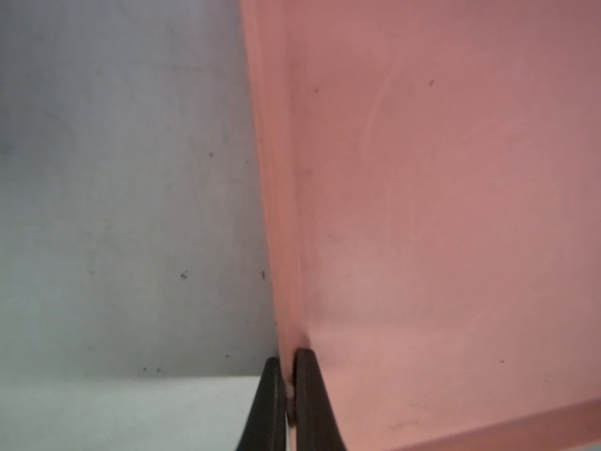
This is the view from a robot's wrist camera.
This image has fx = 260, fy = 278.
distance left right from fingers to the pink board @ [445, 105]? Report lengths in mm.

48 right

How far is the pink board from me, looking through this camera? Report lengths in mm. Just the number.

72

As the gripper's camera sees it, which way, up or down, to aim at the pink board?

up

